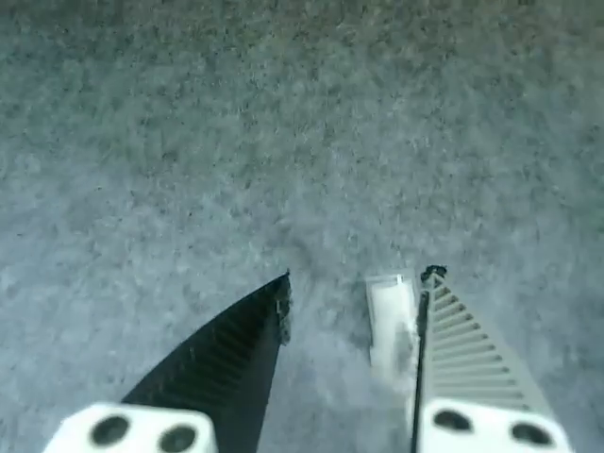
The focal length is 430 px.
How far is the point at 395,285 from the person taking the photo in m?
0.144

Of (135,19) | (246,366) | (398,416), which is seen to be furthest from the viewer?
(135,19)

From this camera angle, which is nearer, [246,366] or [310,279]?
[246,366]

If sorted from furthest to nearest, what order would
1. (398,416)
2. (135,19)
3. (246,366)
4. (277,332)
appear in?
(135,19) → (398,416) → (277,332) → (246,366)

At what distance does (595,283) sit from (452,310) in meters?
0.078

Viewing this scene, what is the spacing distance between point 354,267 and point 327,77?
0.075 meters

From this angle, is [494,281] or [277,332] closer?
[277,332]

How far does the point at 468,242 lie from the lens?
0.157m

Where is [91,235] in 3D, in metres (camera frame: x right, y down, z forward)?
(-0.084, 0.004, 0.171)

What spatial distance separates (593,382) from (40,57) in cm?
24.9

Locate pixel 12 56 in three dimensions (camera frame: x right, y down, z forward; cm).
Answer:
(-12.3, -7.3, 18.2)

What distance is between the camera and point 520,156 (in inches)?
6.22

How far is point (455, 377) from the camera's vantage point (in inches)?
3.38

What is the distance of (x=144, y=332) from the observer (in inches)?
6.51

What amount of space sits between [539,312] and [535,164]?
5.4 centimetres

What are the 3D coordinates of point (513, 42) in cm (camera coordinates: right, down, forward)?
(8.1, -7.0, 16.2)

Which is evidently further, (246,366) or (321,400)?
(321,400)

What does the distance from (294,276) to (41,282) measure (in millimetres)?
102

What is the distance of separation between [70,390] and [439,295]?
5.66 inches

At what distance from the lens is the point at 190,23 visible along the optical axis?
17.5cm

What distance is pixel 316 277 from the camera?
16.1 centimetres

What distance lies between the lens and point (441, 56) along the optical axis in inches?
6.46

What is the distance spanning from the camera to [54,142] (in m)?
0.176
